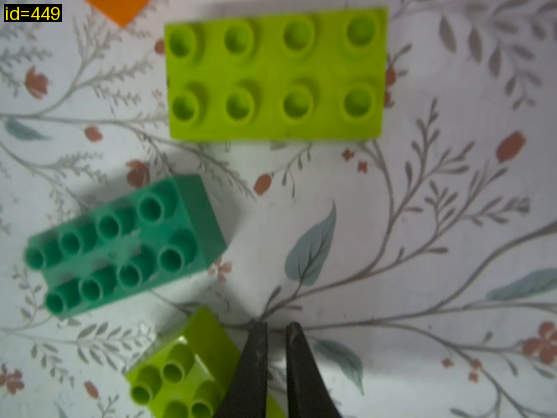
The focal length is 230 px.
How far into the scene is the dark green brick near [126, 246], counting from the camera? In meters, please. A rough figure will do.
About 0.08 meters
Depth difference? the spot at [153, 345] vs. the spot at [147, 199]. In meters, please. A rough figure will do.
About 0.03 meters
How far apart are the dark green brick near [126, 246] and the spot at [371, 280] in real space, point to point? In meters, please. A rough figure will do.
About 0.09 meters
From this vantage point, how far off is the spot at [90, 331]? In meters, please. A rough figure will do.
About 0.11 meters
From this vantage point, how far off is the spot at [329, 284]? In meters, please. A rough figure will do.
About 0.09 meters
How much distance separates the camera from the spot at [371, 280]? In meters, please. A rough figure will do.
About 0.09 meters
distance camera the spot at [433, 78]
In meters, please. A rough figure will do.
About 0.08 meters
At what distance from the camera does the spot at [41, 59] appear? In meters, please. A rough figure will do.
About 0.09 meters
